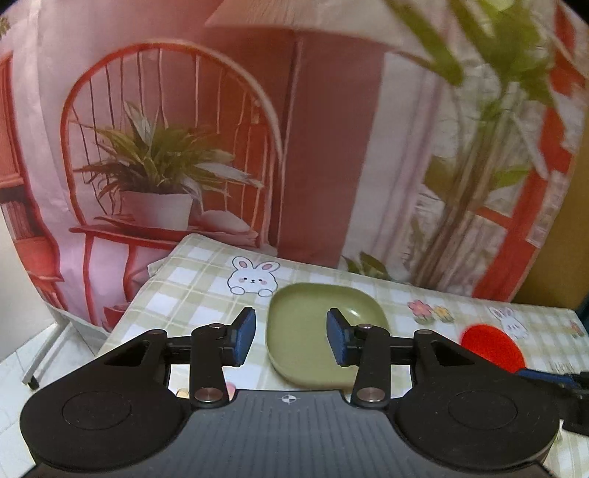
<question>What's the spatial distance between the spot at (x=332, y=78) and the spot at (x=140, y=265), in meters? Just the number.</question>
<answer>0.485</answer>
<question>Please compute the straight-line distance between the spot at (x=110, y=144) and the spot at (x=484, y=155). (in meters) Just the number.</question>
<answer>0.578</answer>
<question>How far from the camera would you say the spot at (x=505, y=181) is, in meters? Just the number.</question>
<answer>0.325</answer>
<question>What depth would a depth sensor at the camera report for the spot at (x=200, y=254), in meters? Just the number.</question>
<answer>0.427</answer>
